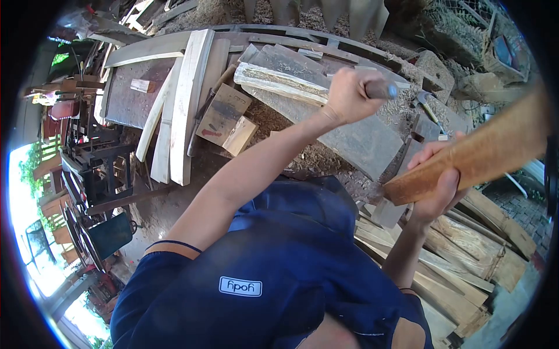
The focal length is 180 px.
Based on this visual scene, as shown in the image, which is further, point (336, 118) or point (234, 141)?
point (234, 141)

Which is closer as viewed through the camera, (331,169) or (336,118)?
(336,118)

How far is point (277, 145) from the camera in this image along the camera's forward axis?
0.826ft

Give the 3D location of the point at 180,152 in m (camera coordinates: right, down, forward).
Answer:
(-0.396, -0.092, 0.592)

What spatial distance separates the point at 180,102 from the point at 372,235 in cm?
131.5

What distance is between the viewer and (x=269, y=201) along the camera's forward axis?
1.170ft

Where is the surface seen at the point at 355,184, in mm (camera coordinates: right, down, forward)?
(248, 30, 597)

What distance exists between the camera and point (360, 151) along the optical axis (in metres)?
0.43

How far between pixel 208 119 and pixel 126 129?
177.2 centimetres

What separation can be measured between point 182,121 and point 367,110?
1.953 ft

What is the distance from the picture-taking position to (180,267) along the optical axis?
0.418 ft

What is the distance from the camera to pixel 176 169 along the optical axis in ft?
2.08

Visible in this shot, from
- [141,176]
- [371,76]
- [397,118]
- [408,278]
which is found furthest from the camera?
[141,176]

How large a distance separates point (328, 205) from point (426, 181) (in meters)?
0.22

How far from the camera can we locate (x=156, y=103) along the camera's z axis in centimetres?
59.1

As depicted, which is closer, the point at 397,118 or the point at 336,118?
the point at 336,118

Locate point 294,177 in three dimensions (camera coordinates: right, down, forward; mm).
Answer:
(32, 5, 621)

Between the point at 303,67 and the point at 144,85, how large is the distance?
71.5 cm

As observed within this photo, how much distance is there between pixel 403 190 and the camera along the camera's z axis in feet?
0.66

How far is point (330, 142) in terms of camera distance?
439mm

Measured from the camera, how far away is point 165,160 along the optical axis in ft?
2.08

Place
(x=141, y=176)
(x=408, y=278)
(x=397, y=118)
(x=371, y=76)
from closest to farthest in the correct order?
(x=371, y=76)
(x=408, y=278)
(x=397, y=118)
(x=141, y=176)

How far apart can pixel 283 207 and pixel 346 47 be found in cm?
67.3
